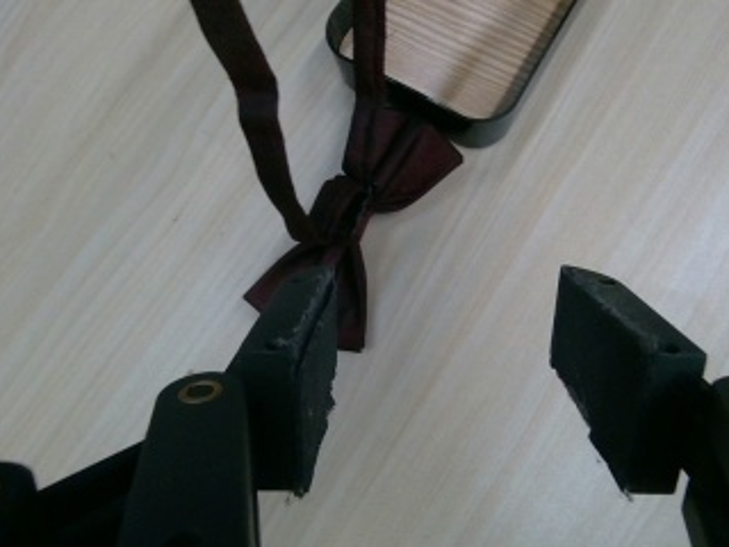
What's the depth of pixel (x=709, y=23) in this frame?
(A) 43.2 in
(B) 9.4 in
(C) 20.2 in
B
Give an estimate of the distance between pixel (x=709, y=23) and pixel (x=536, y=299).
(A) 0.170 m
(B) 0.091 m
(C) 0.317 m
A
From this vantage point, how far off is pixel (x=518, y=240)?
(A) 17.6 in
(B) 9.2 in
B
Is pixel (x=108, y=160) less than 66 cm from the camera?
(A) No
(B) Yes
B
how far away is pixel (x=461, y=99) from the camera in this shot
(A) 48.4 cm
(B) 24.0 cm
B
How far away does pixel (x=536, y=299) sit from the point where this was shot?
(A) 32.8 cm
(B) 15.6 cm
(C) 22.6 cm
C
